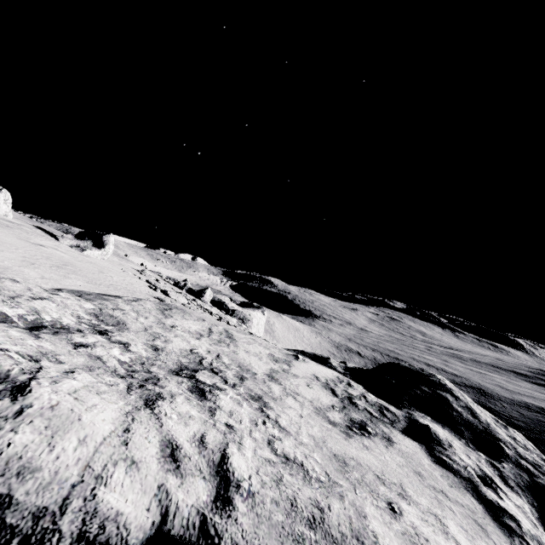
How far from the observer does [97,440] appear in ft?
10.2

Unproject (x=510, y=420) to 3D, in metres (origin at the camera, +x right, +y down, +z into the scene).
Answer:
(65.45, 40.63, 74.94)

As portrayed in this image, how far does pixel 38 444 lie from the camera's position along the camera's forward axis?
9.14 ft

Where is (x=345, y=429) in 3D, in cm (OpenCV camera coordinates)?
(197, 425, 736)

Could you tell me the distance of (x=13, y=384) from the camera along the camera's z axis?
315 centimetres

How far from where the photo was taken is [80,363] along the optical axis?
456cm

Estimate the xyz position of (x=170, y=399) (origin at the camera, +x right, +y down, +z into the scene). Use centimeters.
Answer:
(-168, 211, 451)

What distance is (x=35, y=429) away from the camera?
113 inches

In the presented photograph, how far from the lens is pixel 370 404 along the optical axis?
9.58 m

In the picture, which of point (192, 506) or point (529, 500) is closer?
point (192, 506)

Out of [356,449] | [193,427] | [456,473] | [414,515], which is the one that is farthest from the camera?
[456,473]

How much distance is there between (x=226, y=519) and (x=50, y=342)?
12.8 ft

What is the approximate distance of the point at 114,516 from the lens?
9.31 ft

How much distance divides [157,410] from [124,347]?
2720mm

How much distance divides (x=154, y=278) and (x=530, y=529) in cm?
3236

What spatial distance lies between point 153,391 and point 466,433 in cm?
1117

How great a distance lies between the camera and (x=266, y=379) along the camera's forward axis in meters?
8.40

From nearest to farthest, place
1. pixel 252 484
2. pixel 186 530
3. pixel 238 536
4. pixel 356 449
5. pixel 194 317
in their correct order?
pixel 186 530, pixel 238 536, pixel 252 484, pixel 356 449, pixel 194 317

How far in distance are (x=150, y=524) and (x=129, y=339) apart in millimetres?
4684

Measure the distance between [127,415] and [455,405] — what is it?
12.6 m

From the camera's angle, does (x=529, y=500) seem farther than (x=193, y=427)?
Yes

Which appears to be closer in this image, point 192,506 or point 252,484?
point 192,506

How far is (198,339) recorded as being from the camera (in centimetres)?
948
